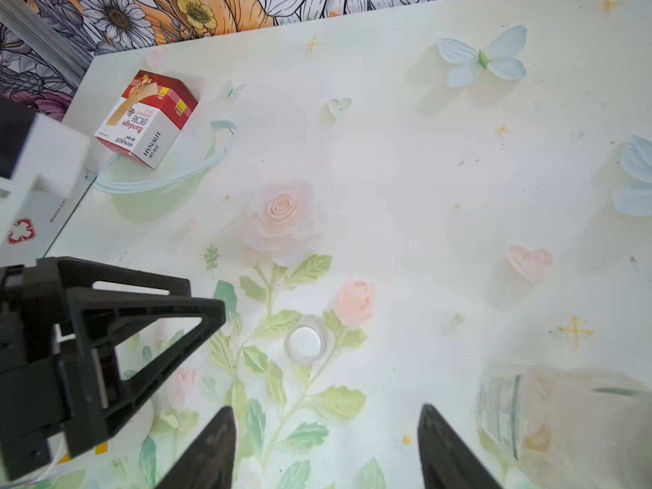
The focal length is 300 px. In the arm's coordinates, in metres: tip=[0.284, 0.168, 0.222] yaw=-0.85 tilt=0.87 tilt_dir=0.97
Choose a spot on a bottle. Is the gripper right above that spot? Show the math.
Bottle: pixel (603, 440)
Spot straight below the gripper: (389, 387)
Gap right in the picture: about 0.091 m
Gap up in the picture: about -0.008 m
Picture right, in the arm's axes = (cos(yaw), sin(yaw)) = (cos(-0.85), sin(-0.85)) = (0.660, -0.751)
Picture up, in the arm's axes = (-sin(yaw), cos(yaw)) = (0.751, 0.660)
Move = gap right * picture right + gap up * picture up = 0.091 * (0.660, -0.751) + (-0.008) * (0.751, 0.660) = (0.054, -0.074) m
New position = tip + move = (0.284, 0.168) + (0.054, -0.074) = (0.338, 0.094) m
Length of the move = sqrt(0.054^2 + (-0.074)^2) = 0.092 m
Lined up (within 0.02 m)? 0.092 >= 0.02, so no
